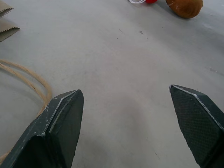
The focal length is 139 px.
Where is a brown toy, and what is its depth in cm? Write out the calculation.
Location: (184, 7)
Endpoints: (171, 9), (200, 9)
Span in pixels = 200 - 171 = 29 px
Real span ≈ 5.9 cm
Depth = focal length × real span / span in pixels = 139 × 5.9 / 29 = 28.3 cm
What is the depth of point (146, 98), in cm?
14.4
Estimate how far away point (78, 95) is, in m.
0.09
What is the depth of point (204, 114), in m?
0.06
